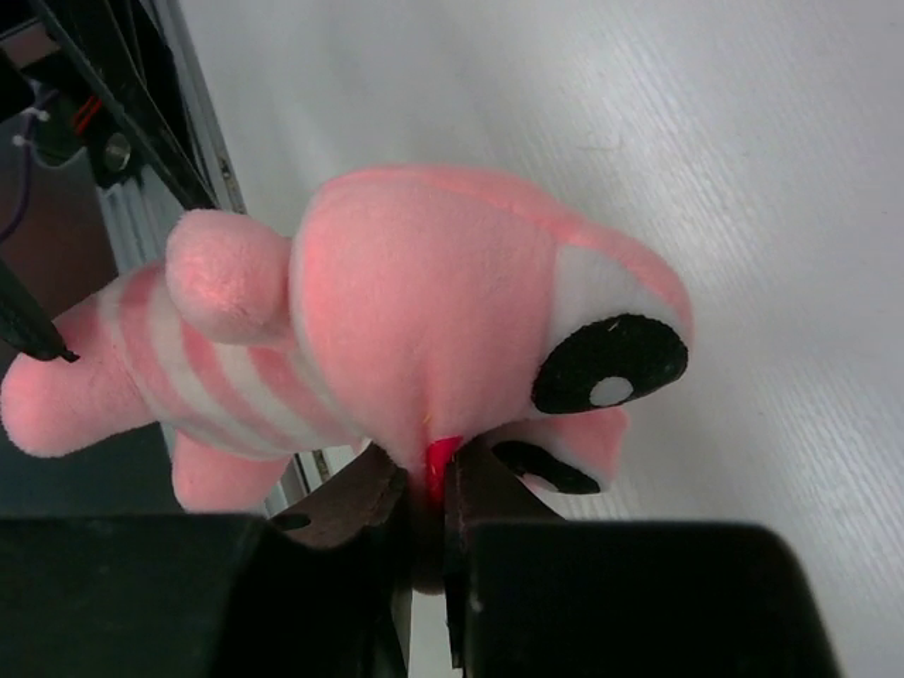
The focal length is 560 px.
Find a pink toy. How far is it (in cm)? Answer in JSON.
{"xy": [441, 307], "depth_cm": 10.5}
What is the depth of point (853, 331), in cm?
22.6
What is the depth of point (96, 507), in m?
0.429
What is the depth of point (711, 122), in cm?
25.1
